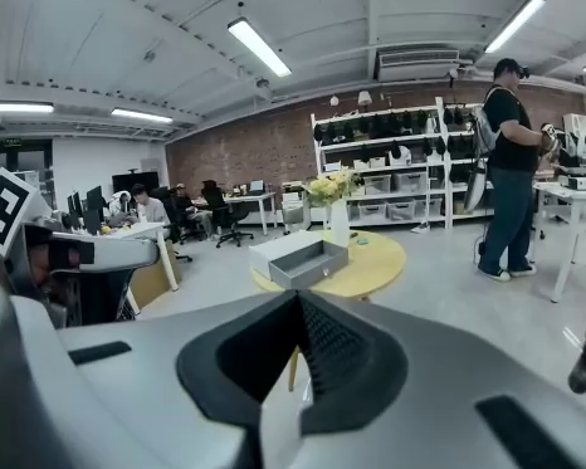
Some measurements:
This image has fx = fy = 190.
1. Q: distance between pixel (387, 160) and the box near (312, 258) (feet)? Roughly is fine. Answer in JSON.
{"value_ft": 9}
2. how far apart pixel (277, 215) and pixel (331, 179)
Answer in feet. Roughly is fine. Answer in JSON.
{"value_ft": 11}
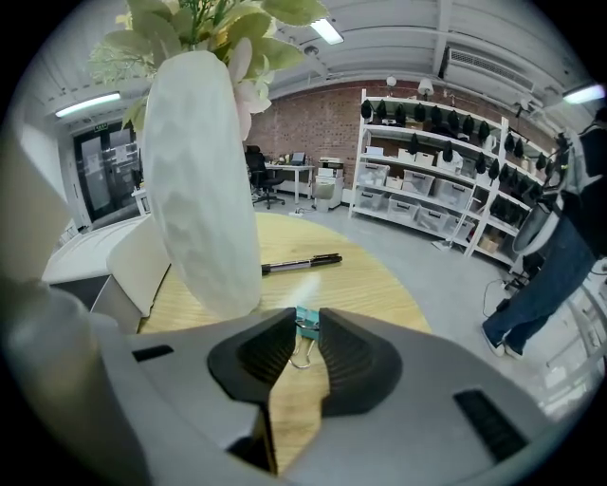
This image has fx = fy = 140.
3. Q: distance between pixel (414, 201) and the black pen near (301, 265) (feet)? Roughly is fine. Answer in JSON.
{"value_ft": 8}
4. how far apart pixel (284, 149) and pixel (327, 110)
Answer in feet. Roughly is fine. Answer in JSON.
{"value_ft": 5}
